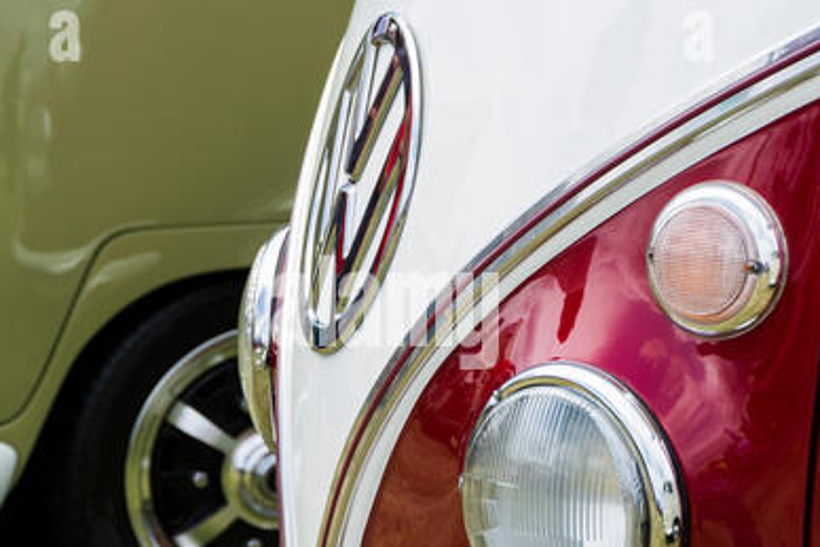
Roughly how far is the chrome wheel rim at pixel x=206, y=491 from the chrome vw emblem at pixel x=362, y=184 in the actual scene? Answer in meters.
1.031 m or so.
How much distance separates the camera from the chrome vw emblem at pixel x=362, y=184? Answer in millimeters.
Approximately 1993 mm.
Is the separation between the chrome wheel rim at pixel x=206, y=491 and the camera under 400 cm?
Yes.
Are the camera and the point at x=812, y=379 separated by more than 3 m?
No.
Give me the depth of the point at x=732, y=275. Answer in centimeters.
Somewhere near 169.7 cm.
